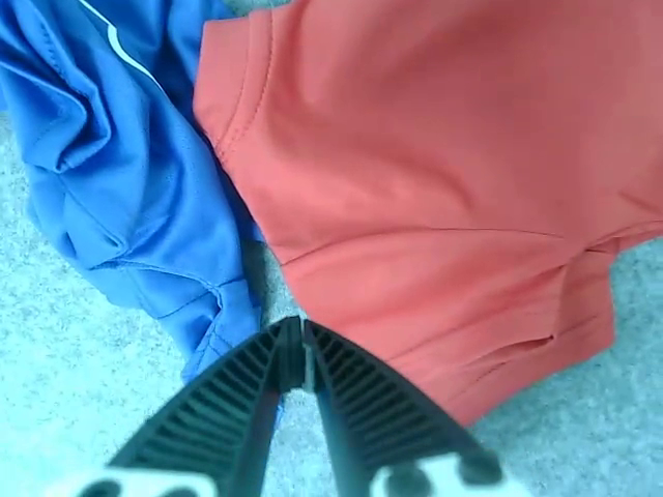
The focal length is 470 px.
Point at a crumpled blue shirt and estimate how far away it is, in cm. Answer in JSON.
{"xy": [114, 155], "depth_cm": 16.2}
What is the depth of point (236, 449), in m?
0.083
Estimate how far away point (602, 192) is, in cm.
20.5
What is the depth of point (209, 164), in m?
0.187
